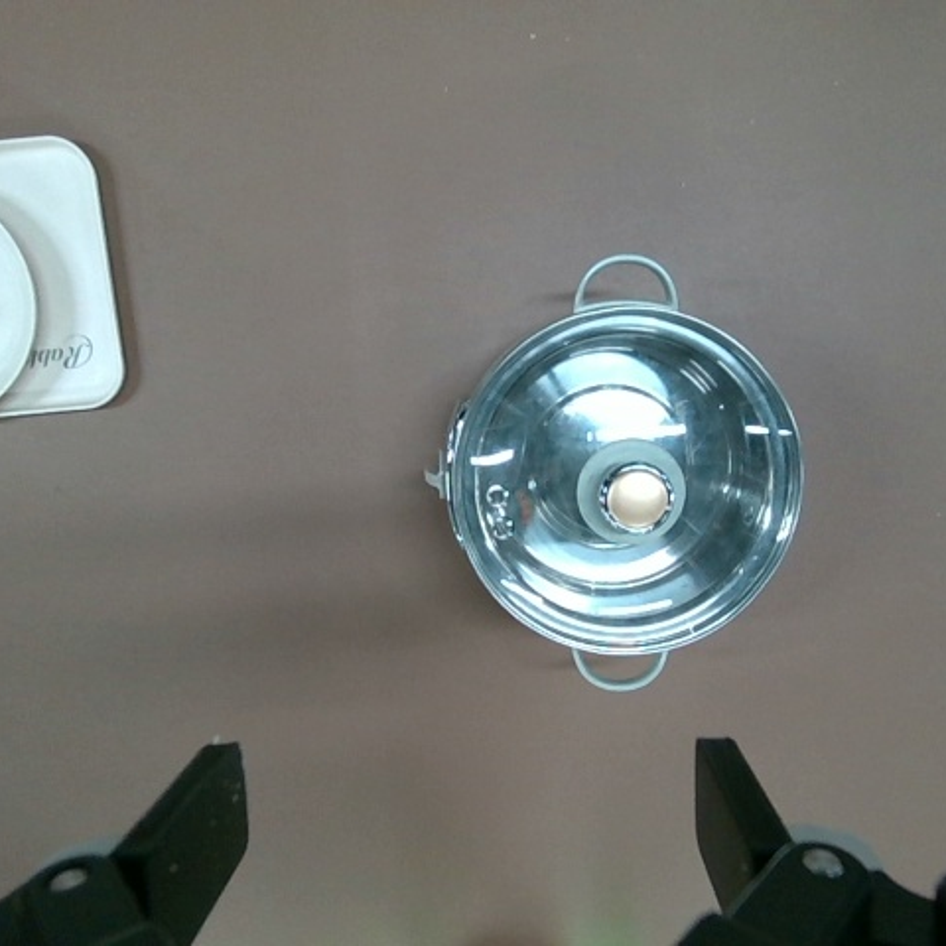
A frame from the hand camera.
What's the sideways correction so the jaws line up with the pot at pixel column 627, row 493 (cm)? Leave out the unit. Count right as positive. Answer: 8.0
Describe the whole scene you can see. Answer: A round metal pot with a see-through lid and two looped handles sits on a plain brownish surface. Part of a white tray with a round white item on it shows at the left edge. Two black gripper fingers reach in from the bottom corners.
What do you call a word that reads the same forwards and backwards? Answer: A palindrome
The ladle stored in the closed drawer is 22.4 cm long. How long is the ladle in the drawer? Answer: 22.4 cm
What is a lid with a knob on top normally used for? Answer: Covering a pot while cooking
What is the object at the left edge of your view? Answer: It's a white tray with rounded corners, partly out of view.
